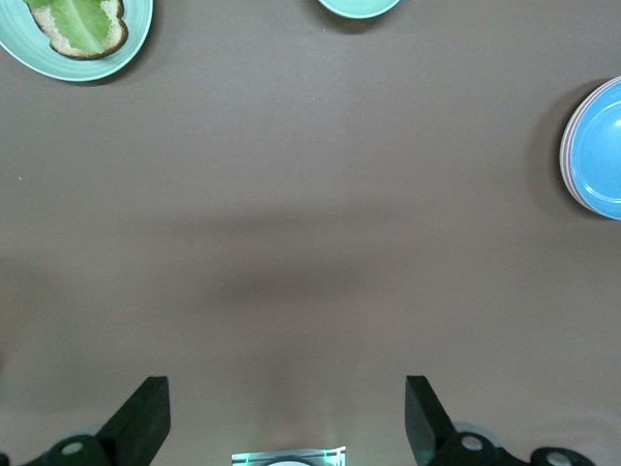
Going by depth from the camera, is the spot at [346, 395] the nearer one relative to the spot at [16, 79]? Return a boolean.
False

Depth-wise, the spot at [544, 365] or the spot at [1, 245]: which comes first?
The spot at [1, 245].

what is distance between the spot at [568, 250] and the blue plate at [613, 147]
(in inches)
6.3 in.

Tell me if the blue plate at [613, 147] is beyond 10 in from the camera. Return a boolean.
True

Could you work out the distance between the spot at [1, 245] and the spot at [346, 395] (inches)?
22.0 in.

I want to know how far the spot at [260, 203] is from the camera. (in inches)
22.2 in.

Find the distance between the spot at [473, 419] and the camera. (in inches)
27.1 in.

